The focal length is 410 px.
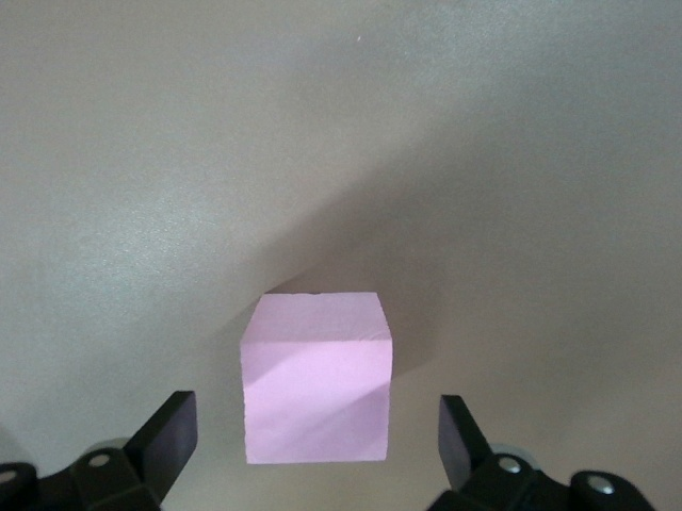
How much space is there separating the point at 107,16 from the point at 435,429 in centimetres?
27.8

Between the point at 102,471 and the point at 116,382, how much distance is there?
0.505 ft

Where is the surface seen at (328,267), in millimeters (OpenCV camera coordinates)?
(-8, 4, 222)

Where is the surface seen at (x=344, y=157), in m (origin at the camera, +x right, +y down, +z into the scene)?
(0.000, -0.052, 0.208)

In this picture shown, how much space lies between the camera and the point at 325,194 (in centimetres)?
21.2

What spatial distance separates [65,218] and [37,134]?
42 mm

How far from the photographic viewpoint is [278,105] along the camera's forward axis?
0.20 meters

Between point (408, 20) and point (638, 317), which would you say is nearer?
point (408, 20)

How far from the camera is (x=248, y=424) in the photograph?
0.18 m

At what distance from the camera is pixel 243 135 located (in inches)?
7.99

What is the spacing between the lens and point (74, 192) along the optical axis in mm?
206

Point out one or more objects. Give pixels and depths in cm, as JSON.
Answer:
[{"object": "pale pink cube", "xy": [315, 375], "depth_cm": 17.3}]

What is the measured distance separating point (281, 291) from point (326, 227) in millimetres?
43

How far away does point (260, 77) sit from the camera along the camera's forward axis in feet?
0.64

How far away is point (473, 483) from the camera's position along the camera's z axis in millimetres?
97

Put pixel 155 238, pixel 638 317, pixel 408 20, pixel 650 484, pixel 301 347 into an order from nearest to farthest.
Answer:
pixel 301 347 → pixel 408 20 → pixel 155 238 → pixel 638 317 → pixel 650 484

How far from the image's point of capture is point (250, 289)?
0.733ft

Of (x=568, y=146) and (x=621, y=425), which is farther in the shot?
(x=621, y=425)
